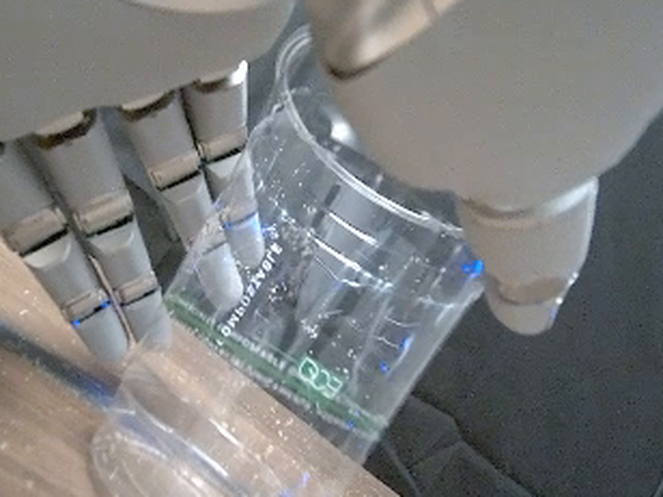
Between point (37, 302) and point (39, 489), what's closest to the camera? point (39, 489)
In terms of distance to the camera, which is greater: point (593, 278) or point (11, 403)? point (593, 278)
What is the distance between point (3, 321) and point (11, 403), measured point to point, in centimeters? 4.7 centimeters
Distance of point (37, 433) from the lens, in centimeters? 10.8 centimeters
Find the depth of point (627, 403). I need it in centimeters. 77.3 centimeters
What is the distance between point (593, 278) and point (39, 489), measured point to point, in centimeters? 71.5 centimeters
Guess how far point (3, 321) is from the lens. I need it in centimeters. 14.3 centimeters
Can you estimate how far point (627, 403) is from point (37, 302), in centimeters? 79.8 centimeters
